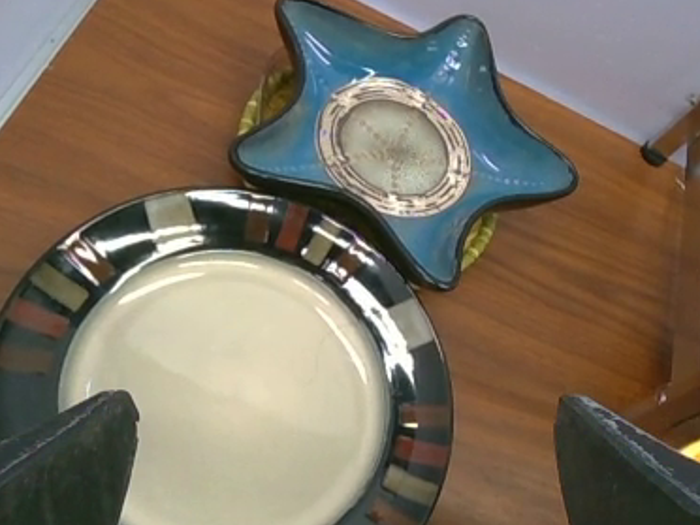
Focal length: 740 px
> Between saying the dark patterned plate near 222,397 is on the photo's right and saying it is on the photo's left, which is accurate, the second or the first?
the second
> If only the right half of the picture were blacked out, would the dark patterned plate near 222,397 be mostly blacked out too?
no
